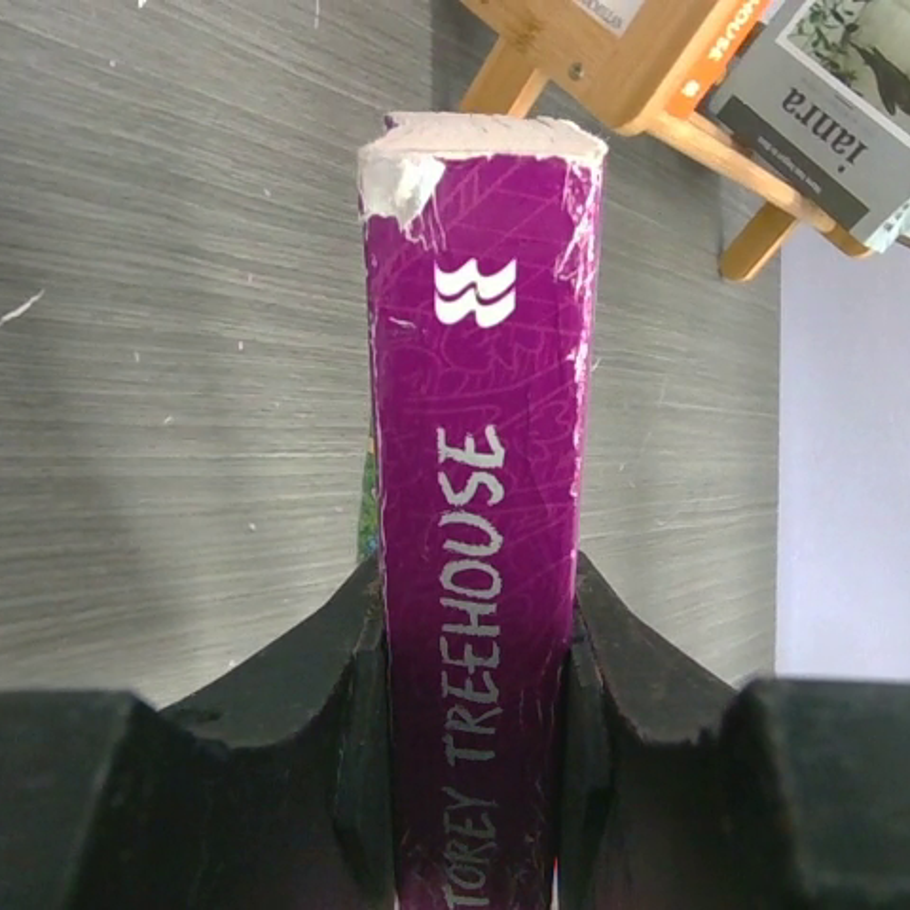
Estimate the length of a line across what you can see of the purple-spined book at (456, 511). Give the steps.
Real span ≈ 2.2 cm
Edges: (380, 511), (577, 511)
Span in pixels = 577 - 380 = 197 px
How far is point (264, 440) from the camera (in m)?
0.33
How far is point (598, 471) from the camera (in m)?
0.52
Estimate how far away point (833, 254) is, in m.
0.77
